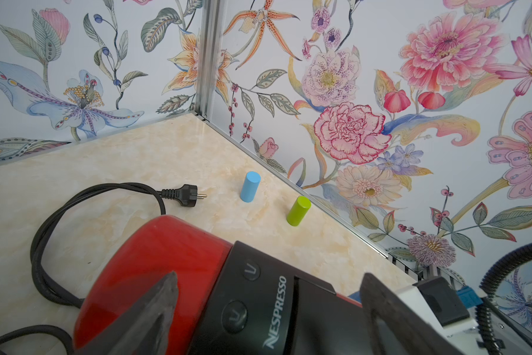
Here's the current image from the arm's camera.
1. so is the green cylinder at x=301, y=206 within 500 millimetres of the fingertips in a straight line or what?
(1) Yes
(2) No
1
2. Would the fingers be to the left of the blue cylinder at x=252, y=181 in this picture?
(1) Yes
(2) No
2
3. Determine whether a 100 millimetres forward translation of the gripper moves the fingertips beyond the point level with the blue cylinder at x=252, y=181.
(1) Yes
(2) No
2
